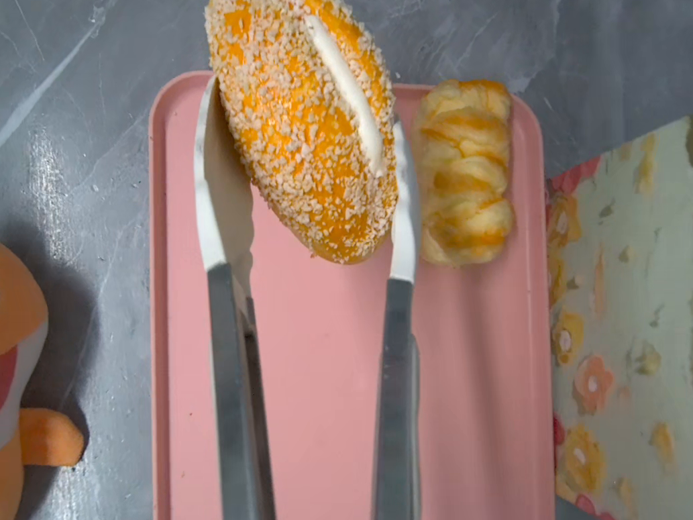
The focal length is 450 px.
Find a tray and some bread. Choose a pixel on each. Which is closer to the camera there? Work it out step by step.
Tray: pixel (478, 306), depth: about 32.3 cm
Bread: pixel (304, 83), depth: about 13.0 cm
Compare the depths: 13.0 < 32.3
Closer to the camera: bread
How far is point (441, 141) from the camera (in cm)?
28.1
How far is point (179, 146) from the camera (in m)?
0.29
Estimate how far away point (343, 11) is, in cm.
12.8
